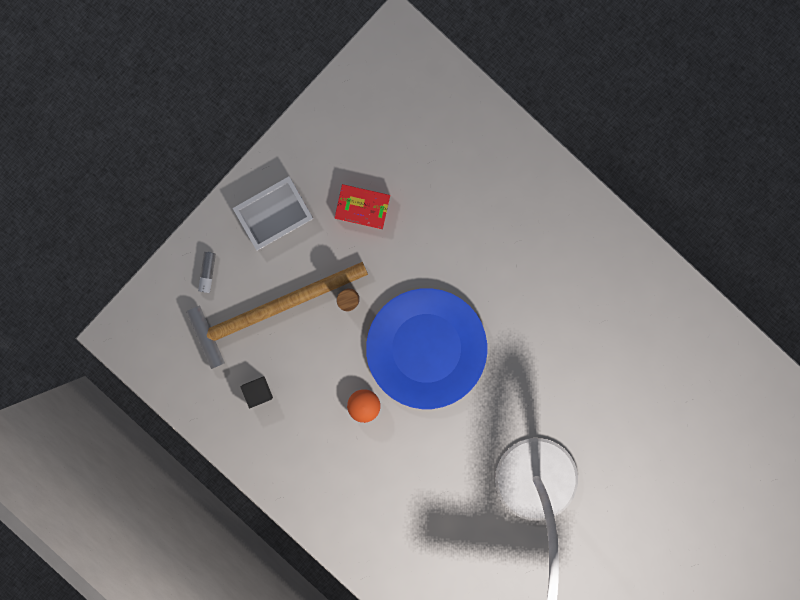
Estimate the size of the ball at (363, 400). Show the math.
True span ≈ 5.7 cm
Opposite edges: (363, 389), (363, 422)
Apparent span = 422 - 389 = 33 px
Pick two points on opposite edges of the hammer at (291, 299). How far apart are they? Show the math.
True span ≈ 31.5 cm
Opposite edges: (198, 340), (364, 267)
Apparent span = sqrt((364 - 198)^2 + (340 - 267)^2) = 181 px
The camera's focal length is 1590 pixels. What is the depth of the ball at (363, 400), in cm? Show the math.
Distance = focal length * true span / apparent span = 1590 * 5.7 / 33 = 274.6 cm
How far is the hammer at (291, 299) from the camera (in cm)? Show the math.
Distance = focal length * true span / apparent span = 1590 * 31.5 / 181 = 276.7 cm
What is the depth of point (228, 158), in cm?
349.5
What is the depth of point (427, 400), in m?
2.77
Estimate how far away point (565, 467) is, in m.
2.77
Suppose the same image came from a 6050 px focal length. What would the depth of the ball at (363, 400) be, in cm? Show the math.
Distance = focal length * true span / apparent span = 6050 * 5.7 / 33 = 1045.0 cm
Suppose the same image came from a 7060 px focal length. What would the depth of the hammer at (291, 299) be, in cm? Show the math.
Distance = focal length * true span / apparent span = 7060 * 31.5 / 181 = 1228.7 cm
